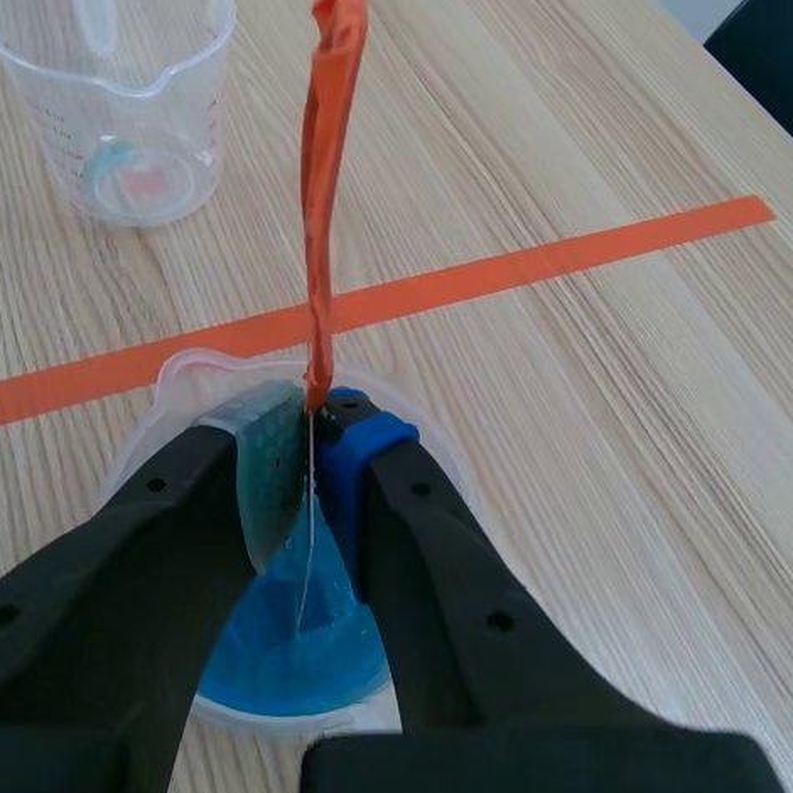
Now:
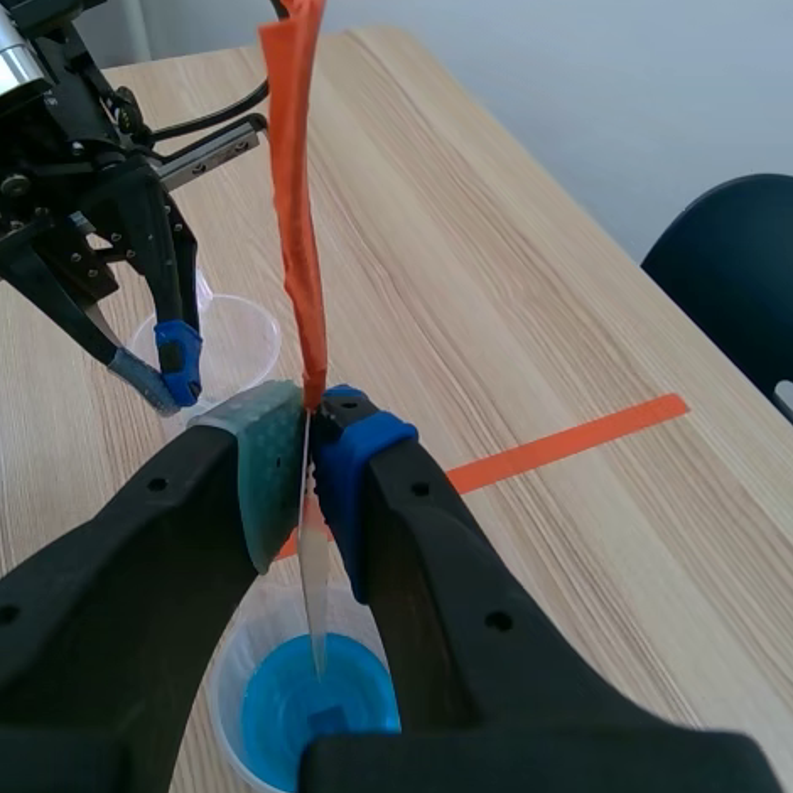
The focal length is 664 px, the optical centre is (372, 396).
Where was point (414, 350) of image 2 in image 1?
[417, 111]
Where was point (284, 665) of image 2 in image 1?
hidden
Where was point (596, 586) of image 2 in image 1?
[669, 422]
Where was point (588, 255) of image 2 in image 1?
[641, 28]
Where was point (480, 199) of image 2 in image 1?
out of view
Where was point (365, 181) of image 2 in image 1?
out of view
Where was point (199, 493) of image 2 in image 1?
on the gripper
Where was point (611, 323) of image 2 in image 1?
[673, 108]
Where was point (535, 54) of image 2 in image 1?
out of view
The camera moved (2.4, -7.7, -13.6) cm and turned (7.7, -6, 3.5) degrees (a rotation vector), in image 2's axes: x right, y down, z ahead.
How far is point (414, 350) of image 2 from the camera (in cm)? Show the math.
Match in image 1: (417, 111)
Lens distortion: small
Corrected for the turn = (417, 111) rotated by (-7.7, 6, -3.5) degrees = (470, 205)
Shift in y = 205 - 350 = -145 px
Pixels from centre = 205 - 396 = -191 px
Depth = (focal length * move down - pixels from centre * move ahead) / shift = (664 * (-7.7) - (-191) * (-13.6)) / (-145) = (-5112.8 - 2597.6) / (-145) = -7710.4 / (-145) = 53.2 cm
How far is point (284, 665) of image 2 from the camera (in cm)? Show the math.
Match in image 1: hidden, so can't triangulate
Depth by eye ~ 35.9 cm
